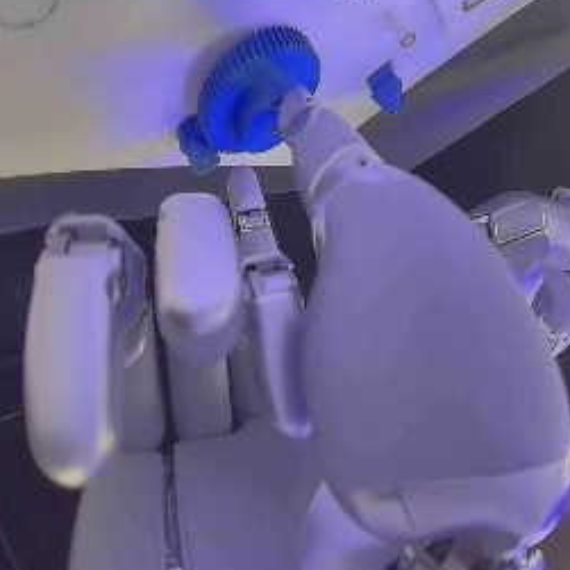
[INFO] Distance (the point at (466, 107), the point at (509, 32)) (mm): 182
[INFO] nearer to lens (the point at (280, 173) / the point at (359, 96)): point at (359, 96)
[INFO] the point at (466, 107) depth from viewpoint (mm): 340
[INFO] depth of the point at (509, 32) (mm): 172
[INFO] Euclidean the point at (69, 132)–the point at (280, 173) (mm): 203
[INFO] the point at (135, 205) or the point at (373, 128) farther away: point at (373, 128)
